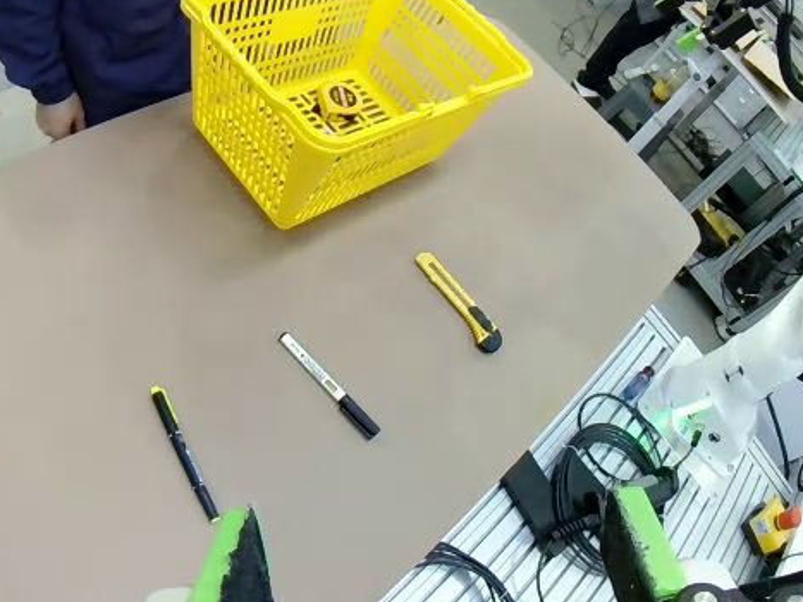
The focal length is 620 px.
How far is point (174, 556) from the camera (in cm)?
48.4
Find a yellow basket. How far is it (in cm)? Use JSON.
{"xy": [367, 24], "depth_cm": 79.6}
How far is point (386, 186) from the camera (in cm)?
78.4
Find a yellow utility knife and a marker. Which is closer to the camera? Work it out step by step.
Yellow utility knife: pixel (489, 339), depth ≈ 71.4 cm
Marker: pixel (348, 406), depth ≈ 60.8 cm
Compare the depths: 60.8 < 71.4
Closer: marker
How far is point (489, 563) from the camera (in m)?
0.76
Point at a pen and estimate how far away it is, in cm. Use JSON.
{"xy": [160, 398], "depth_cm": 53.7}
